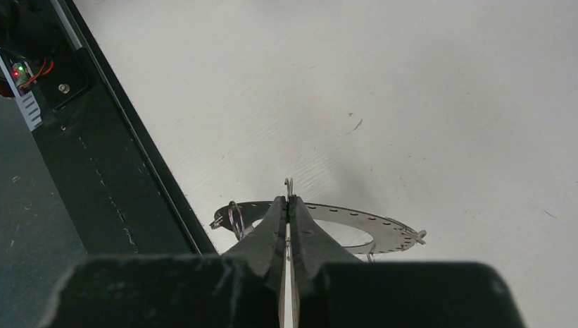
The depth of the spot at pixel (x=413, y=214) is 350 mm.
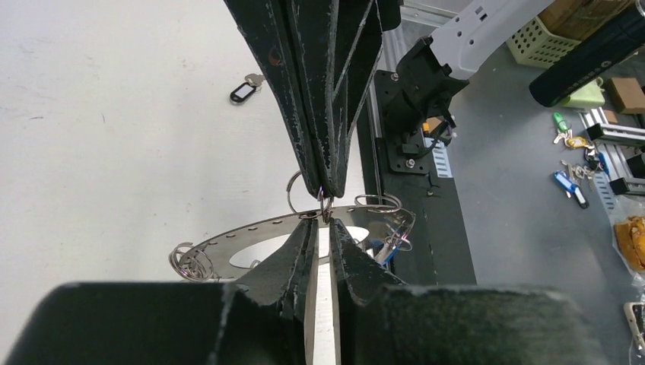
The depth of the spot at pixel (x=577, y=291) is 525 mm.
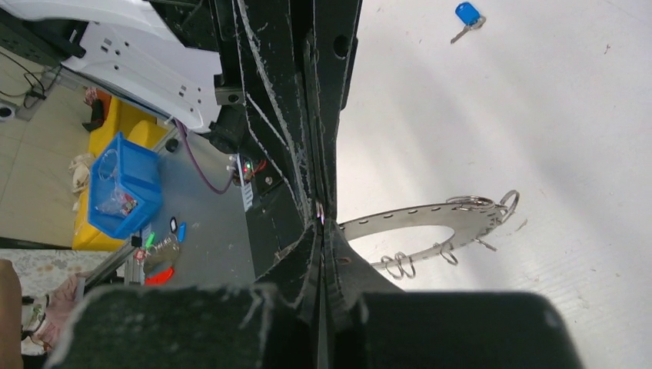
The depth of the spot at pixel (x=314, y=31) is 137 mm.
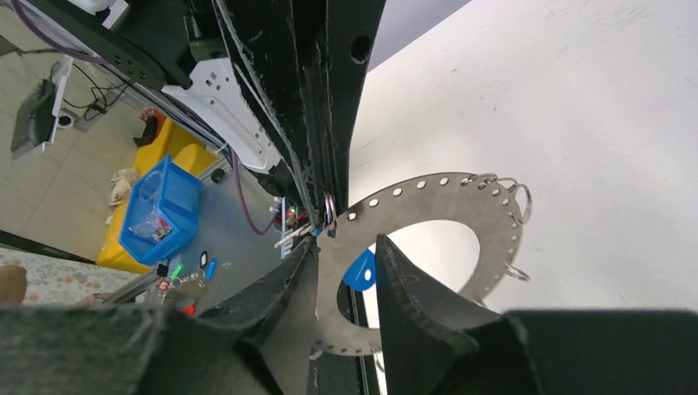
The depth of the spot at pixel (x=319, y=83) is 124 mm.
